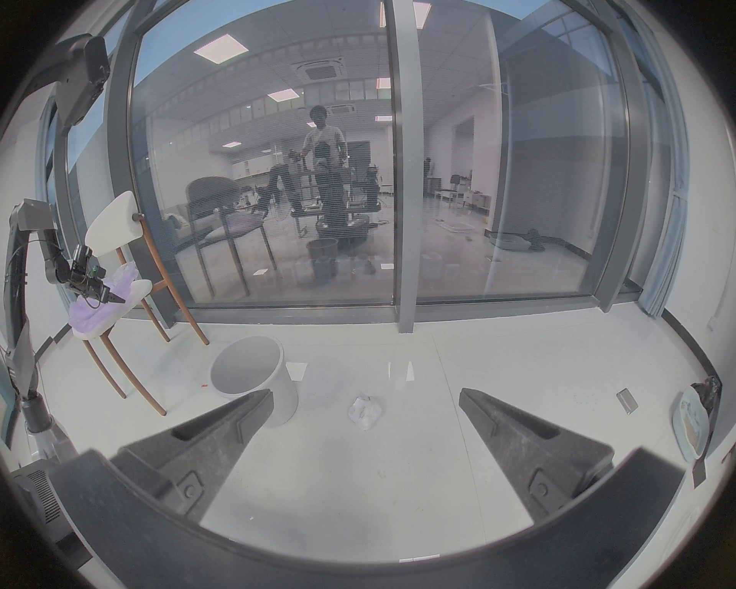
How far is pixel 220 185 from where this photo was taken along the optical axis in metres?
0.718

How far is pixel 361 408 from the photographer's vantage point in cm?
53.6

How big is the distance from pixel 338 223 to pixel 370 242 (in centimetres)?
16.5

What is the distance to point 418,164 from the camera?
513 millimetres

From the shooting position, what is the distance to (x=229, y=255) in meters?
0.930

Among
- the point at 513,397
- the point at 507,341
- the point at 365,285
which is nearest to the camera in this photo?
the point at 513,397

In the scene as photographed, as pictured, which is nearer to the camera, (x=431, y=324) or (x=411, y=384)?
(x=411, y=384)

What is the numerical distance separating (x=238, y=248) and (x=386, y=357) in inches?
35.67

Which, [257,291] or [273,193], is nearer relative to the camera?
[273,193]

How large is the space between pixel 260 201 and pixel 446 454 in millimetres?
1152

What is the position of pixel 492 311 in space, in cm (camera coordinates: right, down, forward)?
(61.8, 7.8, 88.1)

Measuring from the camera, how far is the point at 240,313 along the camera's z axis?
3.203 ft

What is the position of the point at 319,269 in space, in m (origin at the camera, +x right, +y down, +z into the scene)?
(-0.236, -0.129, 0.948)

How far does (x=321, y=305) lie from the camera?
3.205 ft

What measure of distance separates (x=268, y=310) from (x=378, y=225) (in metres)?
0.687

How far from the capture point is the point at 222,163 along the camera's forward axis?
2.174 ft

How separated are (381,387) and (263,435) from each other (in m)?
0.417

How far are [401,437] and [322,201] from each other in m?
0.895

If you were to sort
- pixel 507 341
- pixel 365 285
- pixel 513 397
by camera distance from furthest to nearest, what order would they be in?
pixel 365 285 → pixel 507 341 → pixel 513 397

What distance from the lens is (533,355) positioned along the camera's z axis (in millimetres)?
629

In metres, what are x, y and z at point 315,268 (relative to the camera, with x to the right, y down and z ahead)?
(-0.257, -0.133, 0.947)

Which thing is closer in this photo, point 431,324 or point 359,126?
point 359,126

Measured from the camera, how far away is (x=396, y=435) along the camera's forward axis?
1.605 feet
